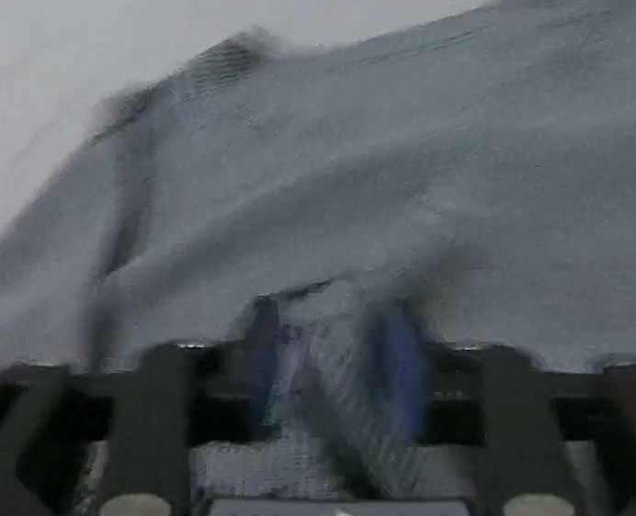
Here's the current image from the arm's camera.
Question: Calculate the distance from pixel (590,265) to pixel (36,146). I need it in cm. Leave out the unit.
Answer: 34.2

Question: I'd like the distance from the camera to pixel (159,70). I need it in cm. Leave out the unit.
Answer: 39.6

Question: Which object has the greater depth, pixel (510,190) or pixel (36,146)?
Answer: pixel (36,146)

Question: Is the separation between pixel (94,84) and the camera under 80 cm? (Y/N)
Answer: Y.

